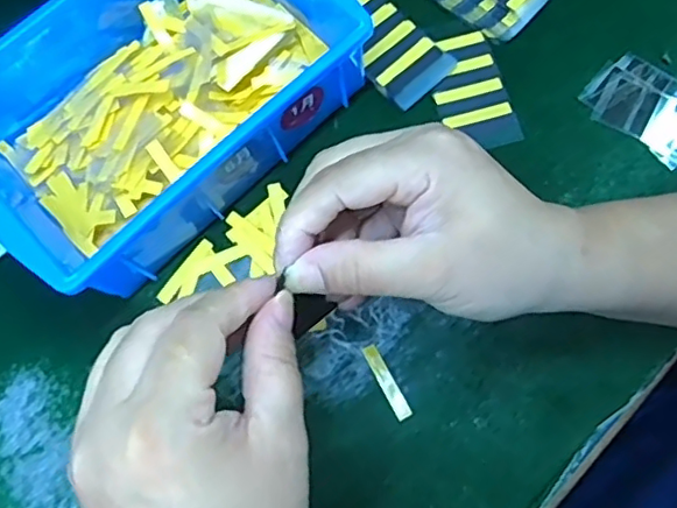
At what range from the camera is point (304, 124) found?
355mm

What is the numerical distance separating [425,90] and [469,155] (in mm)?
154

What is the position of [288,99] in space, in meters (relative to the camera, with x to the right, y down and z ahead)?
(-0.024, -0.077, 0.326)

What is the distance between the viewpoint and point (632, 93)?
0.358 meters

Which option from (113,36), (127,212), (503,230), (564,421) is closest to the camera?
(503,230)

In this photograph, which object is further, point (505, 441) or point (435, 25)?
point (435, 25)

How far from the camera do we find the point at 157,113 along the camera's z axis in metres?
0.365

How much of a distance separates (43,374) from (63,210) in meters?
0.086

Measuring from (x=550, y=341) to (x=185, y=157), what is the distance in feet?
0.707

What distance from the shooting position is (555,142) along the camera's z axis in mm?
360

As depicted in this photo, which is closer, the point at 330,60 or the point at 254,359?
the point at 254,359

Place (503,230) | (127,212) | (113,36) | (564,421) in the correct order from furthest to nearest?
(113,36)
(127,212)
(564,421)
(503,230)

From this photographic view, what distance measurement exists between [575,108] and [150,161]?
23.8 cm

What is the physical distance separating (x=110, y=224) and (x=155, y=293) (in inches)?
1.71

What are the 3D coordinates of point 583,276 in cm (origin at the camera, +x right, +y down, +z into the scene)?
(9.1, 0.8, 23.8)

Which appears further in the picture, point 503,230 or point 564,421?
point 564,421

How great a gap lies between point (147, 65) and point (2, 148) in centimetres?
9.6

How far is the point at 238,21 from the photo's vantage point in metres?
0.373

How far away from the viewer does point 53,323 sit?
36.5 centimetres

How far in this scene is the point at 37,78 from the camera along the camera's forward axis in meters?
0.385

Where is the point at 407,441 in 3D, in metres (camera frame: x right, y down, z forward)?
(0.034, 0.091, 0.325)

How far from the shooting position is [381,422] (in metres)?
0.329

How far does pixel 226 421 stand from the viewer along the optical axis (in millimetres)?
211
